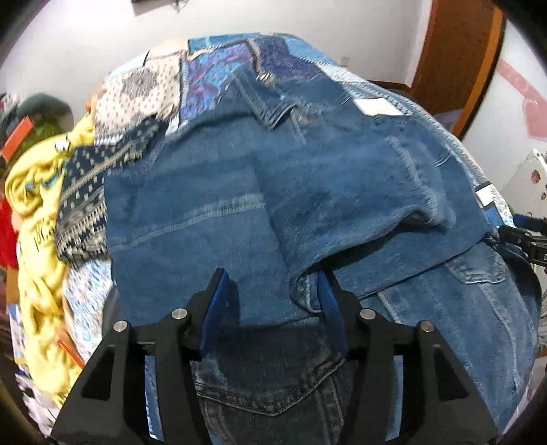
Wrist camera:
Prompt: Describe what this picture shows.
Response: Dark blue clothing is spread out over patterned bedding, with a yellow cloth on the left and dark gripper fingers reaching in from the bottom edge.

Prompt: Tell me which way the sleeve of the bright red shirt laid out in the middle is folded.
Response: The shirt laid out in the middle is dark blue, not bright red, and its sleeve on the right is folded back across its front.

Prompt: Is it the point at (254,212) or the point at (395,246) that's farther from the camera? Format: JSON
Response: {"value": "point at (254,212)"}

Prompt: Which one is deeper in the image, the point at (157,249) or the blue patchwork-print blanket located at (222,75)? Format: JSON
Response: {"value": "blue patchwork-print blanket located at (222,75)"}

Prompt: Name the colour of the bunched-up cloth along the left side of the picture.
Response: The bunched-up cloth on the left is yellow.

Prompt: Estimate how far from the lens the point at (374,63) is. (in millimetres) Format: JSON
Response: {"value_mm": 1340}

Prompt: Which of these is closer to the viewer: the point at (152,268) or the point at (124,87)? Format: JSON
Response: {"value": "point at (152,268)"}

